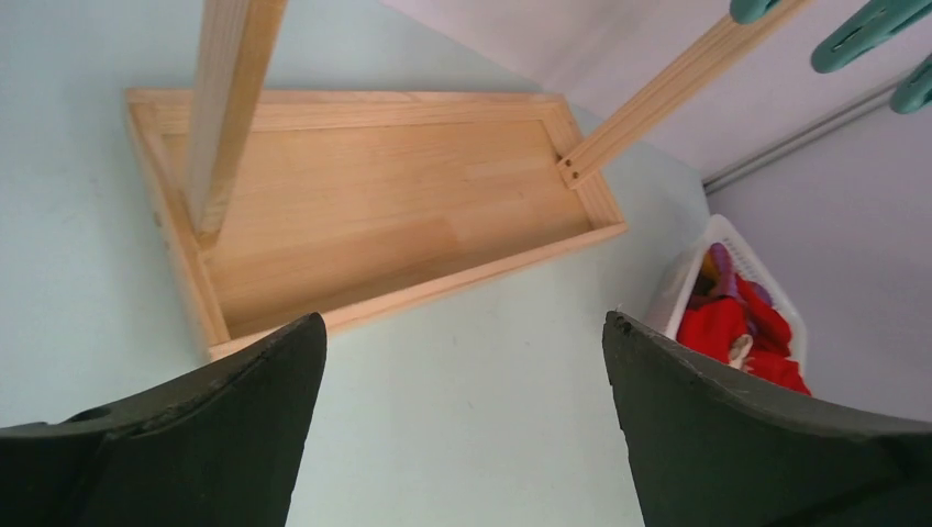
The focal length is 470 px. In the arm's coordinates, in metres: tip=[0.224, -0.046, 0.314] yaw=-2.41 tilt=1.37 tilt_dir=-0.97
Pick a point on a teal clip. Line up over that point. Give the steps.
Teal clip: pixel (862, 27)
Spot straight below the gripper: (262, 425)
Offset right in the image: about 0.142 m
Offset up in the image: about 0.130 m
Image right, in the arm's axes = (cos(yaw), sin(yaw)) = (cos(-2.41), sin(-2.41)) = (-0.744, -0.668)
Image up, in the arm's axes = (-sin(yaw), cos(yaw)) = (0.668, -0.744)
Move = offset right * image right + offset up * image up = 0.142 * (-0.744, -0.668) + 0.130 * (0.668, -0.744) = (-0.019, -0.192) m
Goal = tip + move = (0.224, -0.046) + (-0.019, -0.192) = (0.205, -0.238) m
Distance to move = sqrt((-0.019)^2 + (-0.192)^2) = 0.193 m
Lined up already (within 0.02 m)? 0.193 >= 0.02, so no
